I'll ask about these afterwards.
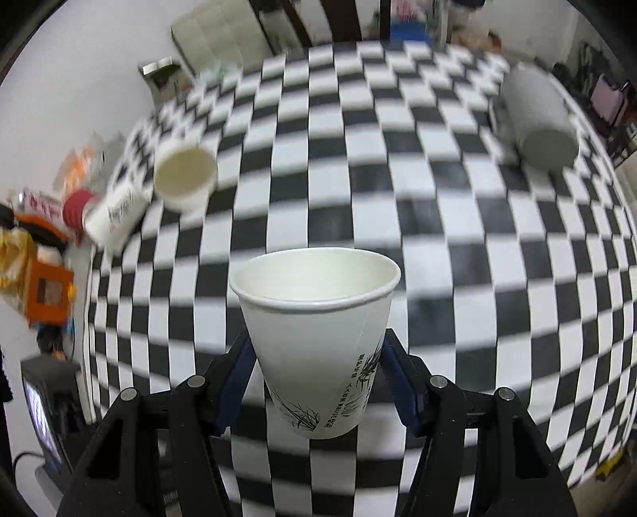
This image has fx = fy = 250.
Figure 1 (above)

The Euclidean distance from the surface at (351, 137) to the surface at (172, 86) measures 31.6 inches.
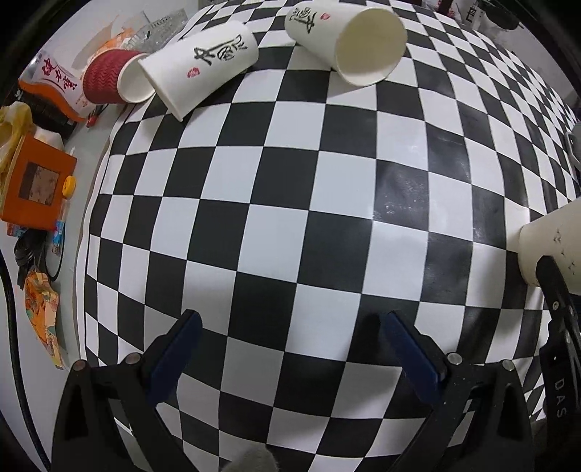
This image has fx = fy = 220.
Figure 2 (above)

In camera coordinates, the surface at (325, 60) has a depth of 4.3 inches.
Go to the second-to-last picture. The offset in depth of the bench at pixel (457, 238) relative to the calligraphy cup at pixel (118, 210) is -2.1 inches.
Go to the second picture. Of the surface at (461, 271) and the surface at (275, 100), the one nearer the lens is the surface at (461, 271).
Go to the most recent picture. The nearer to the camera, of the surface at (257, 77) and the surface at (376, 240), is the surface at (376, 240).
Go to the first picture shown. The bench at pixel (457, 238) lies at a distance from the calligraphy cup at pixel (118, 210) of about 13.2 inches.
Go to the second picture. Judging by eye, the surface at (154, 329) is 5.1 inches from the camera.
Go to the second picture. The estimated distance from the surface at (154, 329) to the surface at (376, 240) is 6.3 inches.
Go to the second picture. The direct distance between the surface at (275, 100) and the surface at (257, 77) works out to 1.4 inches.
